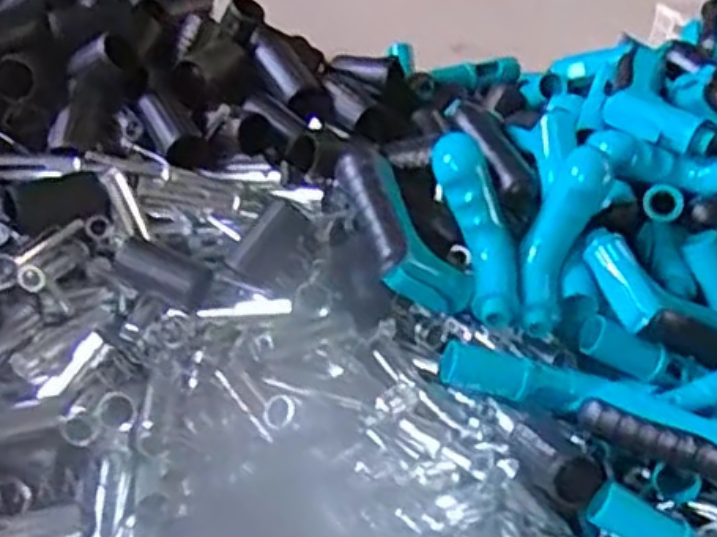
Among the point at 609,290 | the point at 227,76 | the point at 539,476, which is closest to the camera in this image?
the point at 539,476

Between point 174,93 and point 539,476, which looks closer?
point 539,476

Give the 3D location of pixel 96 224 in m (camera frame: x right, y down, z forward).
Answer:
(-0.194, -0.033, 0.676)

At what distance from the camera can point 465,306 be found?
2.211ft

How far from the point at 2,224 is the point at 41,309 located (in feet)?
0.212

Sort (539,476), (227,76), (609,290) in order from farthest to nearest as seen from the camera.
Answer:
1. (227,76)
2. (609,290)
3. (539,476)

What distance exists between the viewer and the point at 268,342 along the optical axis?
62.8 cm

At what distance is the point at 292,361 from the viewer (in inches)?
24.85

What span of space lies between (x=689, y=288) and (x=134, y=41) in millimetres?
474

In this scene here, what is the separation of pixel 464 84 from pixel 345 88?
21.8 centimetres

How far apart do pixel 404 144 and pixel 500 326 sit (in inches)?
7.21

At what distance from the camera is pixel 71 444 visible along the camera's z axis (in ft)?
1.909

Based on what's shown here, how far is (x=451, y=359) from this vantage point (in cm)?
64.0

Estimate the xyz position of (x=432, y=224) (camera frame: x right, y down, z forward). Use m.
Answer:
(0.058, -0.035, 0.716)

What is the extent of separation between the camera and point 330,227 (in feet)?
2.337

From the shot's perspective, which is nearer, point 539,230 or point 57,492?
point 57,492

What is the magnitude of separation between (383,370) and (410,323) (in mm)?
56

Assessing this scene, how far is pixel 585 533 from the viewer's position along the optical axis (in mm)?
600

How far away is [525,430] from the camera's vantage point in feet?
1.970

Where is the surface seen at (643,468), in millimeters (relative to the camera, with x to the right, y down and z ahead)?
(199, 140, 642)

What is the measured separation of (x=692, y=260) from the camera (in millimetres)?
713

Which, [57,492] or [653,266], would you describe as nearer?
[57,492]

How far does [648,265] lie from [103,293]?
418mm
